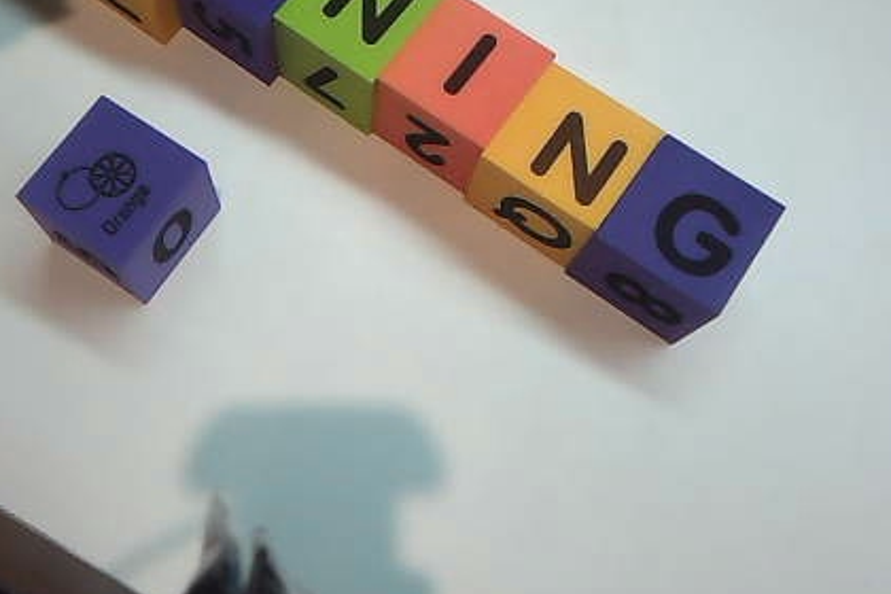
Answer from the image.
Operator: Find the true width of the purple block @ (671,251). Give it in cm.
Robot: 5.1
